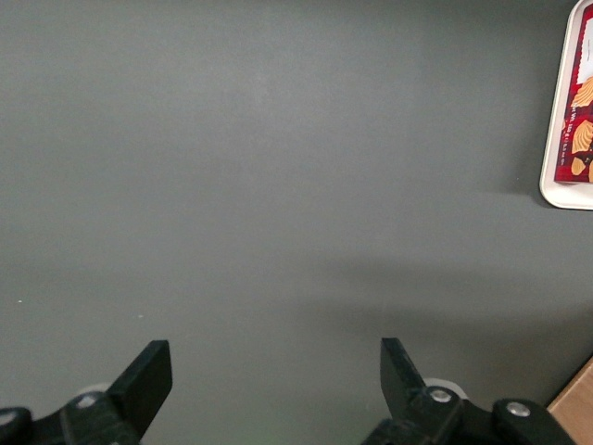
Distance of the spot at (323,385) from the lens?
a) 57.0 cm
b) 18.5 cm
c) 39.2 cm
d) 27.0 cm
a
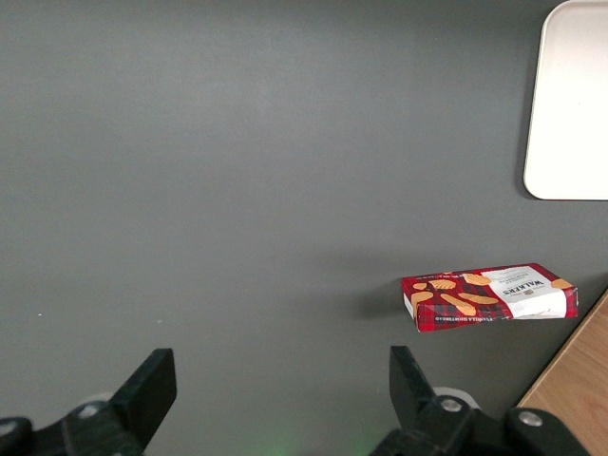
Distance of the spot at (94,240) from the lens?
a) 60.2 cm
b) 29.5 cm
a
